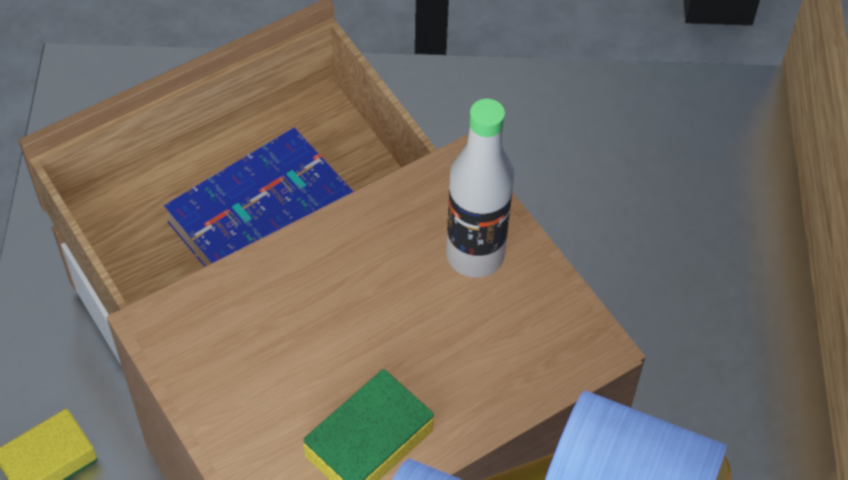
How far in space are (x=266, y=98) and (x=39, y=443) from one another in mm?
471

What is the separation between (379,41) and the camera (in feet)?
10.47

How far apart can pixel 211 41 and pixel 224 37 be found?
0.03 meters

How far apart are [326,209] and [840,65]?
0.66 m

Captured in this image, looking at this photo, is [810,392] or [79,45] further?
[79,45]

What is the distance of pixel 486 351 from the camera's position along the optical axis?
59.17 inches

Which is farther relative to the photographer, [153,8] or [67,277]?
[153,8]

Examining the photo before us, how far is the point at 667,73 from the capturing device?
207.5 centimetres

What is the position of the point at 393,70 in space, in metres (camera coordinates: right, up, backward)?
(-0.041, 0.227, -2.069)

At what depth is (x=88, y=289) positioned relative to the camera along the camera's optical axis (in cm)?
174.2

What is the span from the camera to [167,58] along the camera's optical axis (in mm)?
2074

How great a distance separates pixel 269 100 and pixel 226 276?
339 millimetres

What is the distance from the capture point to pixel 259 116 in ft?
5.99

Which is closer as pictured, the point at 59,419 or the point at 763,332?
the point at 59,419

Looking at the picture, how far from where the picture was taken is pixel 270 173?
174.1cm

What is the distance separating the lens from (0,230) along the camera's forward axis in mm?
2924

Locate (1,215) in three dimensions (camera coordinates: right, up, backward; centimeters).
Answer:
(-80.4, 4.7, -294.2)
